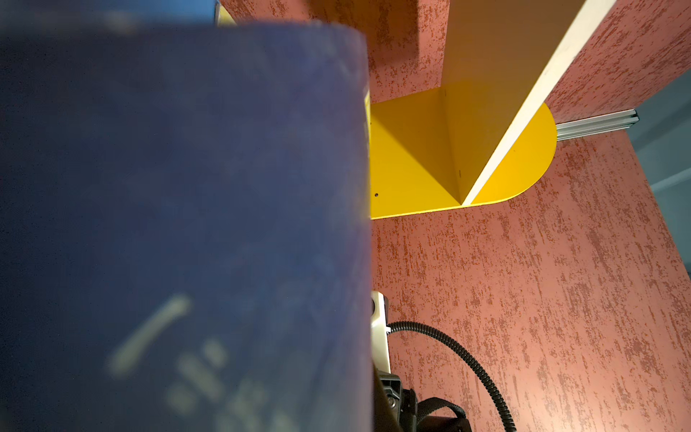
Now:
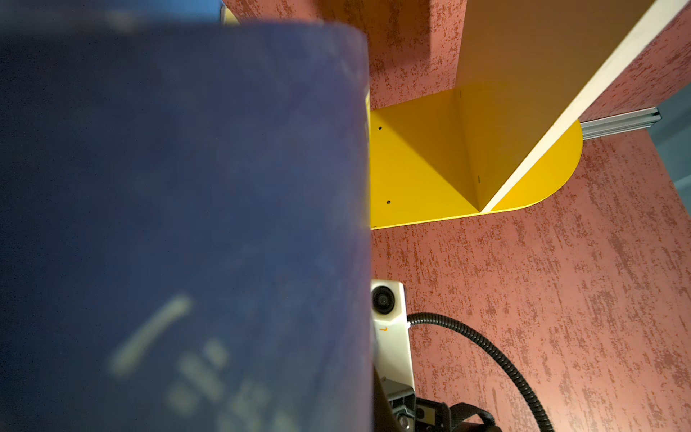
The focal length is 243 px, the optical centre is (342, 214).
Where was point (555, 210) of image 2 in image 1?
[539, 206]
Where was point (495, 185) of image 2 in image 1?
[472, 179]
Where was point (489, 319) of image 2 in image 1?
[473, 309]
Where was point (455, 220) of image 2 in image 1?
[443, 214]
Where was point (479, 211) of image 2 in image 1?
[461, 203]
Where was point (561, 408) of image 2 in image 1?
[538, 392]
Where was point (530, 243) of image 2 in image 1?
[514, 237]
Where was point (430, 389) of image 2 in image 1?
[417, 376]
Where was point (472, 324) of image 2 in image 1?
[457, 315]
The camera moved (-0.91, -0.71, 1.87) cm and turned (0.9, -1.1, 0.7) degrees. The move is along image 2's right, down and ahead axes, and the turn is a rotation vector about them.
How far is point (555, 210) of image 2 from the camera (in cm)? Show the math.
Same point in image 1: (539, 206)
Lens distortion: small
Corrected for the turn = (539, 206) rotated by (-0.9, 1.1, -0.7) degrees = (547, 207)
Parallax in x = 547 - 555 = -8 px, too small to triangulate
Estimated depth ≈ 66.0 cm
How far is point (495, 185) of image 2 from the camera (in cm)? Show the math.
Same point in image 1: (472, 179)
Lens distortion: small
Corrected for the turn = (472, 179) rotated by (-0.9, 1.1, -0.7) degrees = (477, 181)
Parallax in x = 477 - 495 = -18 px
Pixels from centre = 477 - 342 = 135 px
Depth = (focal length · move right - pixels from centre · move ahead) / parallax = (243 · (-0.91) - 135 · 1.87) / (-18) = (-221.13 - 252.45) / (-18) = -473.58 / (-18) = 26.3 cm
